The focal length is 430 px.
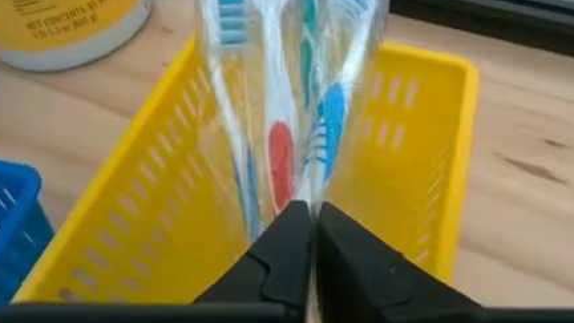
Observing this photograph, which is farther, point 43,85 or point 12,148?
point 43,85

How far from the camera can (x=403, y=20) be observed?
261 millimetres

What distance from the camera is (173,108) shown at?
0.167 m

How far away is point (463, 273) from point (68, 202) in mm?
179

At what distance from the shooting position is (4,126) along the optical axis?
0.228 meters

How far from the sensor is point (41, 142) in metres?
0.222

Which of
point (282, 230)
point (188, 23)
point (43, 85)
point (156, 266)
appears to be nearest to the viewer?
point (282, 230)

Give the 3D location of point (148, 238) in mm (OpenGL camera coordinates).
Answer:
(-53, -29, -165)

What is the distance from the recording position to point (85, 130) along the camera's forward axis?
0.225 metres

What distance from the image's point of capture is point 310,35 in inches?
5.95

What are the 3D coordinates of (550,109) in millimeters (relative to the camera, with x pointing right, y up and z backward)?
(134, 27, -221)

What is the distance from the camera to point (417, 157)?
193 mm

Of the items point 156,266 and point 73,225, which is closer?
point 73,225

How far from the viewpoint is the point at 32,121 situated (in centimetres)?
23.0

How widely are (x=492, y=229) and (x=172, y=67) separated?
0.494ft

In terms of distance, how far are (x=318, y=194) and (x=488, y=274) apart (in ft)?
0.318

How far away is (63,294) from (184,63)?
0.304ft

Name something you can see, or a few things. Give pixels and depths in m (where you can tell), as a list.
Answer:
- yellow tray [425, 168]
- wrapped toothbrushes [279, 101]: 0.144 m
